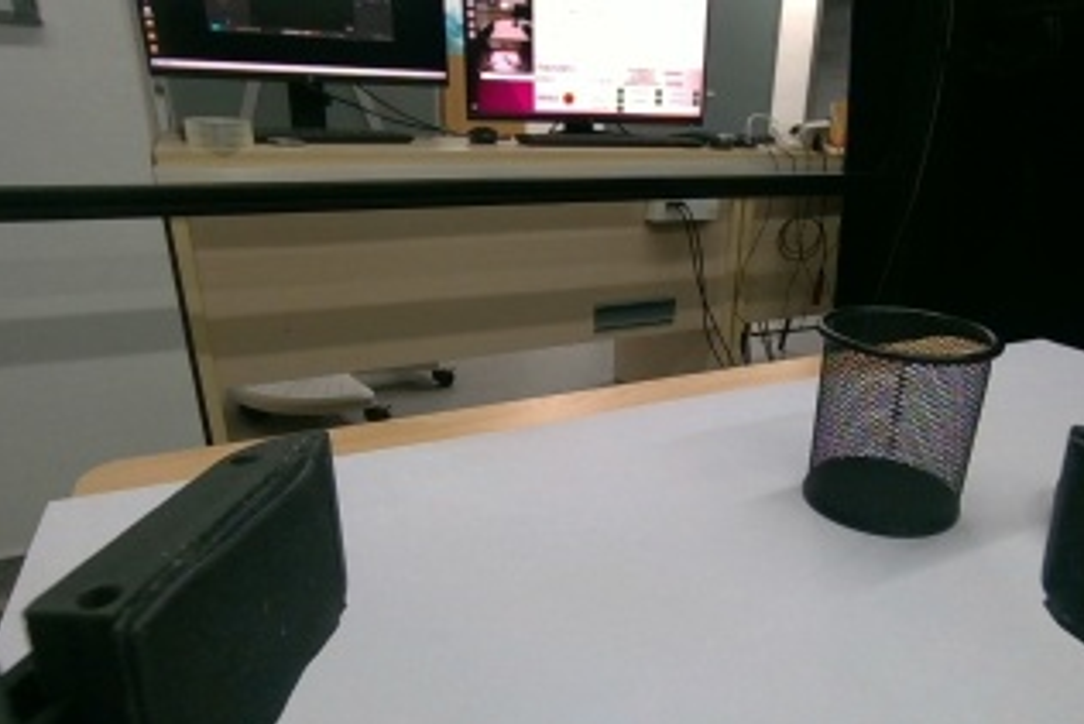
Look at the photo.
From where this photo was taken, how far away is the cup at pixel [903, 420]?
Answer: Estimated at 35.1 centimetres.
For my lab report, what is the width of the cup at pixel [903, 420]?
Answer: 7.4 centimetres wide.
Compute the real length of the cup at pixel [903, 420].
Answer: Around 12.4 centimetres, longest side.
